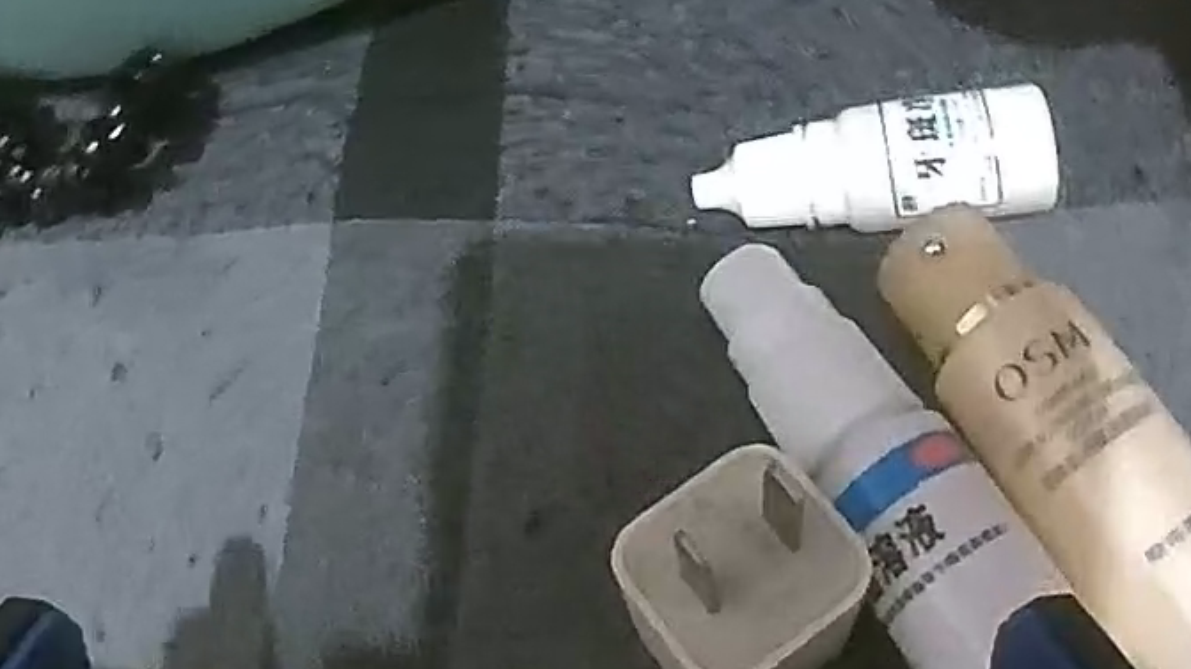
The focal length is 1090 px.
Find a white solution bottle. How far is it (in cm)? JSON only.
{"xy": [881, 487], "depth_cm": 13.7}
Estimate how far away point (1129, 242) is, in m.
0.161
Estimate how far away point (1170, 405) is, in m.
0.147
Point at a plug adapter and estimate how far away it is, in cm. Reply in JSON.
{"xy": [737, 582], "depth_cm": 13.0}
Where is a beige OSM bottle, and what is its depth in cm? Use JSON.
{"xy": [1103, 467], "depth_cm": 12.7}
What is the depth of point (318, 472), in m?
0.166
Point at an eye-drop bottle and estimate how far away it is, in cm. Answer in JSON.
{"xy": [881, 160], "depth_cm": 16.4}
